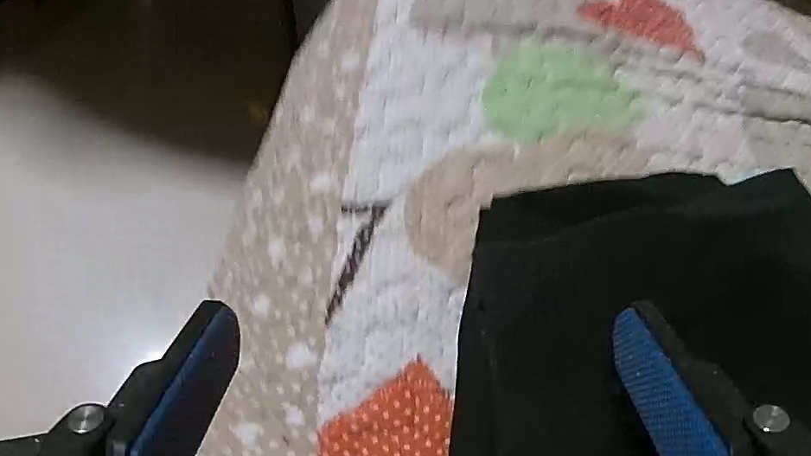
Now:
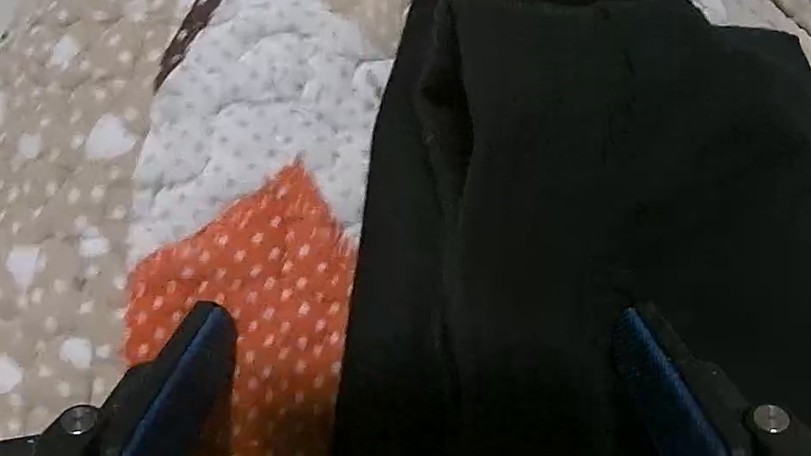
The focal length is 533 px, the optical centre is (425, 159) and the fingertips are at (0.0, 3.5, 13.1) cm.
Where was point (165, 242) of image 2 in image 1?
[340, 412]
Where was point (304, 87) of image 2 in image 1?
[417, 314]
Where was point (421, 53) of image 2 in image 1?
[475, 286]
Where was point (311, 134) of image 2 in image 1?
[425, 341]
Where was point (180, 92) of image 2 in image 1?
[341, 326]
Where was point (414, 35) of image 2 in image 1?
[474, 274]
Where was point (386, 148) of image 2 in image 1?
[465, 343]
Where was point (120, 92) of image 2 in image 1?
[304, 328]
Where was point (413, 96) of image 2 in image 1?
[475, 311]
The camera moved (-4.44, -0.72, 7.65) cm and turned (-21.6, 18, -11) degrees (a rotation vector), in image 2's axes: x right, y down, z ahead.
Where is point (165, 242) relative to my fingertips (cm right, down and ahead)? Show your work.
Same point in image 1: (340, 412)
Lens distortion: too large to triangulate
Estimated depth ≈ 11.3 cm
Right of the camera ≈ -6.1 cm
Down from the camera ≈ 1.9 cm
Offset = (right, down, depth) - fingertips = (-6.1, 1.9, 11.3) - (0.0, 3.5, 13.1) = (-6.1, -1.6, -1.8) cm
Between the fingers? no
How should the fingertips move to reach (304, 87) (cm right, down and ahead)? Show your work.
Same point in image 1: (417, 314)
Lens distortion: small
Without the rotation = (417, 314) rotated by (21.6, -18, 11) degrees = (234, 90)
Disparity in x = 234 - 304 = -70 px
Pixels from centre = 234 - 425 = -191 px
Depth = (focal length × move right - pixels from centre × move ahead) / disparity = (533 × (-4.44) - (-191) × 7.65) / (-70) = (-2366.52 - (-1461.15)) / (-70) = -905.37 / (-70) = 12.9 cm
Right of the camera = (x - centre x) × depth / focal length = (304 - 425) × 12.9 / 533 = -2.9 cm
Down from the camera = (y - centre y) × depth / focal length = (87 - 159) × 12.9 / 533 = -1.7 cm
Offset = (right, down, depth) - fingertips = (-2.9, -1.7, 12.9) - (0.0, 3.5, 13.1) = (-2.9, -5.2, -0.2) cm
Between the fingers? no
